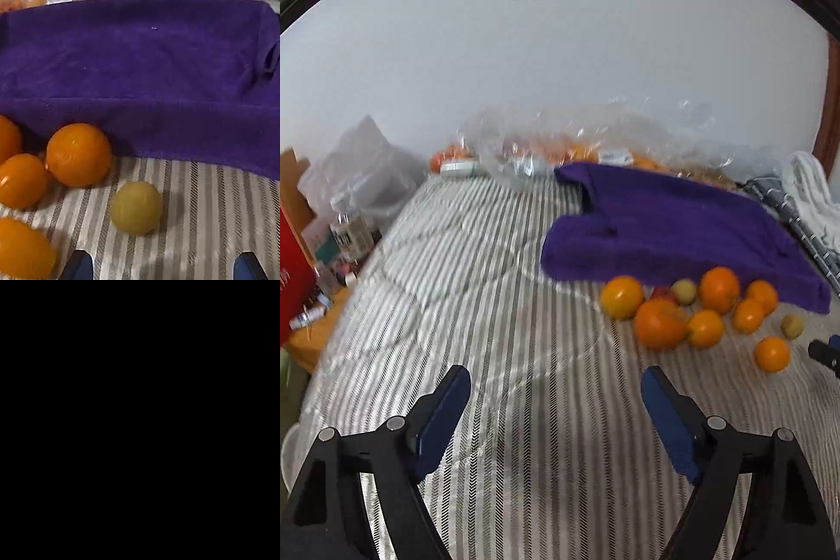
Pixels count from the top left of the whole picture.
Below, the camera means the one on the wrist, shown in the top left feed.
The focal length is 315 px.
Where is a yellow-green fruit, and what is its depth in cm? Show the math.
Location: (136, 208)
Opposite edges: (108, 208), (163, 208)
Size in pixels = 163 - 108 = 55 px
Real size: about 2.8 cm
Depth = focal length * real size / size in pixels = 315 * 2.8 / 55 = 16.0 cm
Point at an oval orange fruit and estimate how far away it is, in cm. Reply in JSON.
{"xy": [17, 248], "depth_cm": 13.5}
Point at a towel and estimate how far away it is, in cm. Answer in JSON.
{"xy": [135, 75], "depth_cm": 25.3}
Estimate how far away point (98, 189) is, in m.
0.184
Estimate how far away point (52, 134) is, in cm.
19.5
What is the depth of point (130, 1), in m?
0.310
